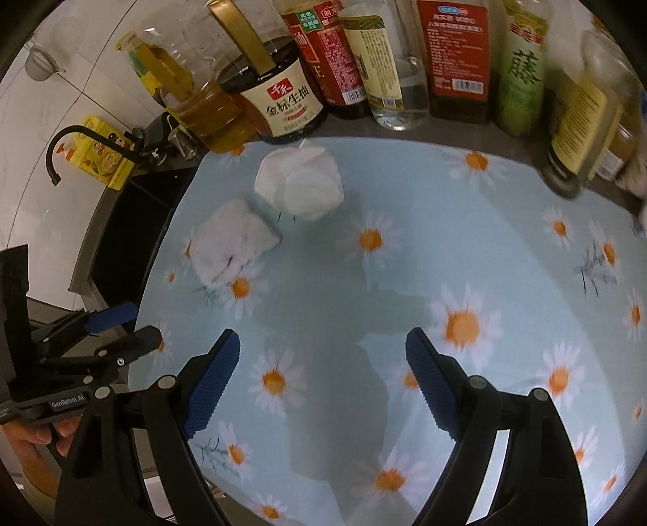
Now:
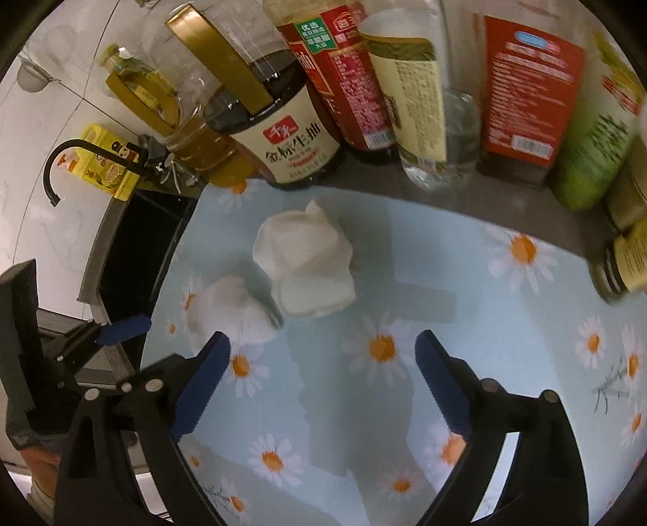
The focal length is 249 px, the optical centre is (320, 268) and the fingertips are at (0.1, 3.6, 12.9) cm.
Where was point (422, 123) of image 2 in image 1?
[381, 70]
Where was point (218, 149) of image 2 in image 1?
[220, 117]
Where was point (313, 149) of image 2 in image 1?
[303, 106]
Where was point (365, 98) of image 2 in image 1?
[342, 63]
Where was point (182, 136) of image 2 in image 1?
[191, 104]
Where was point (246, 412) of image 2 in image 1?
[246, 333]
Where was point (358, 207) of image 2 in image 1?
[341, 147]
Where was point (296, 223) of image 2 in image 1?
[293, 150]
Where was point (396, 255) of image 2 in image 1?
[375, 175]
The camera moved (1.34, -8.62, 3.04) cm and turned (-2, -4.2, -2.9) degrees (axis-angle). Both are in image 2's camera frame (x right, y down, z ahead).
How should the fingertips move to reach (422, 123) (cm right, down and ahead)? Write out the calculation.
Same point in image 1: (381, 70)
Lens distortion: too large to triangulate
Estimated depth: about 11.6 cm
Right of the camera: about 5.8 cm
Down from the camera: about -8.3 cm
From the fingertips = (right, down, depth) - fingertips = (5.8, -8.3, 11.6) - (0.1, 3.6, 12.9) = (5.7, -11.9, -1.3) cm
Would the fingertips close on that exact spot? no
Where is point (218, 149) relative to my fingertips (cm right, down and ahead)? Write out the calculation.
Same point in image 1: (220, 117)
Lens distortion: too large to triangulate
Estimated depth: about 24.1 cm
Right of the camera: about -11.6 cm
Down from the camera: about -13.4 cm
From the fingertips = (right, down, depth) - fingertips = (-11.6, -13.4, 24.1) - (0.1, 3.6, 12.9) = (-11.7, -17.0, 11.2) cm
Would the fingertips close on that exact spot? no
